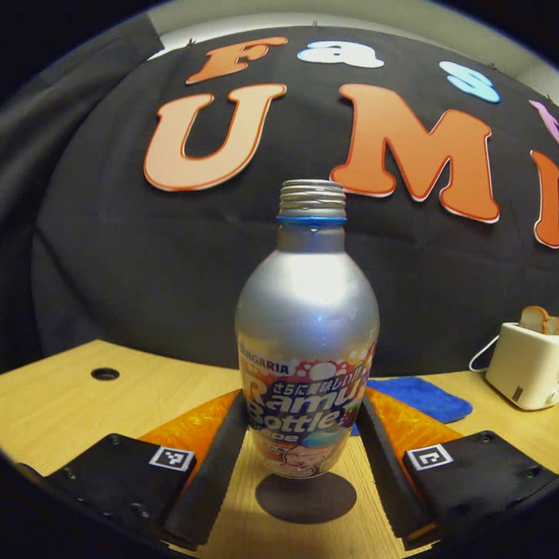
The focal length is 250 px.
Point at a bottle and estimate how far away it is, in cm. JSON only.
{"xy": [308, 309], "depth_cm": 8.7}
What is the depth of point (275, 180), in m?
0.351
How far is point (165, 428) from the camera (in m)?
0.086
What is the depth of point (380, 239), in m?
0.370
